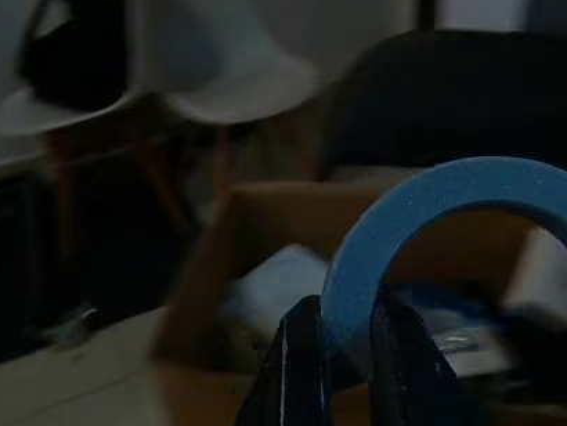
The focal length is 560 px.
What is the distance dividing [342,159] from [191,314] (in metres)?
0.333

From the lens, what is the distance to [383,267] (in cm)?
9.8

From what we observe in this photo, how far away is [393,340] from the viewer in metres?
0.085

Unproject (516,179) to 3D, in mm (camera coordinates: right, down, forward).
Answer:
(41, -6, 97)

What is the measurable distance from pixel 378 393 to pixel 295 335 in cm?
1.6

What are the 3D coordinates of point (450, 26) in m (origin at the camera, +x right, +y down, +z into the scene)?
(0.235, -0.262, 0.791)

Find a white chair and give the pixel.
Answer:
(158,46)

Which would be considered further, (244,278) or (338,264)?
(244,278)

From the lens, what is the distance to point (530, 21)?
0.712 m

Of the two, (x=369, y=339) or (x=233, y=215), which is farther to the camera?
(x=233, y=215)

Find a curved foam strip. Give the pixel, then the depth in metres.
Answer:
(490, 181), 0.097 metres

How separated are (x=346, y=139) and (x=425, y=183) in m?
0.663

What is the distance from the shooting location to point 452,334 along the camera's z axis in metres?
0.546

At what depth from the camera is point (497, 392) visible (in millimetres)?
453

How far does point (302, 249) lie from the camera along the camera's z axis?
0.689 meters

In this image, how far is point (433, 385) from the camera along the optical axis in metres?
0.077

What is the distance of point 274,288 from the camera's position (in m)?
0.631

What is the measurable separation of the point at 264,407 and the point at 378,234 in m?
0.038
